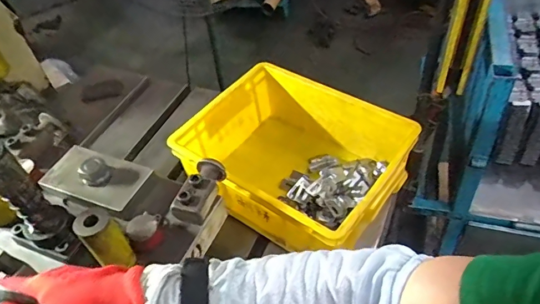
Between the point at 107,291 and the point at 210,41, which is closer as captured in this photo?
the point at 107,291

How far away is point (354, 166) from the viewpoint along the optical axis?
2.495 ft

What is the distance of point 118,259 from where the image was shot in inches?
20.94

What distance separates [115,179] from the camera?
0.634m

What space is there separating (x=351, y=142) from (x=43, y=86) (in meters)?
0.699

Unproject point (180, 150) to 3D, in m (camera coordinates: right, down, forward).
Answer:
(-0.145, -0.003, 0.706)

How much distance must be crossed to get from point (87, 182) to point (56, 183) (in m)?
0.053

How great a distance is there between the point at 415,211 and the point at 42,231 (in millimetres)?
844

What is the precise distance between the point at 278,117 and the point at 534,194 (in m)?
0.695

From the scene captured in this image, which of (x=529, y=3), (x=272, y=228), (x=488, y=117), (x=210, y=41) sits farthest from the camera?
(x=210, y=41)

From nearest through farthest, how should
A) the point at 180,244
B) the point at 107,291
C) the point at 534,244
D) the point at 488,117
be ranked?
the point at 107,291 < the point at 180,244 < the point at 488,117 < the point at 534,244

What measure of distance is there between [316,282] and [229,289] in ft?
0.235

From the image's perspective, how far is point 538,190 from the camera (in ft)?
3.496

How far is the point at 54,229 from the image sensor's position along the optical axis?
56.9 centimetres

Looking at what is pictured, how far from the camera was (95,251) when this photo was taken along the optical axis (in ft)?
1.686

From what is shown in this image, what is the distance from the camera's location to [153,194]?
0.629 meters

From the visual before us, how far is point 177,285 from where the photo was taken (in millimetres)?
355

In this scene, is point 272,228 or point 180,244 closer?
point 180,244

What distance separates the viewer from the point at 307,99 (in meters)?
0.807

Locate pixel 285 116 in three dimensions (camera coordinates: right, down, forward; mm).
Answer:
(33, -75, 905)

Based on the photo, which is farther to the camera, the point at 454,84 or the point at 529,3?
the point at 529,3

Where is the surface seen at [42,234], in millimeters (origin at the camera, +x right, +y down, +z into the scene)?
(-292, 106, 567)

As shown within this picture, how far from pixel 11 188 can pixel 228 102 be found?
0.395m
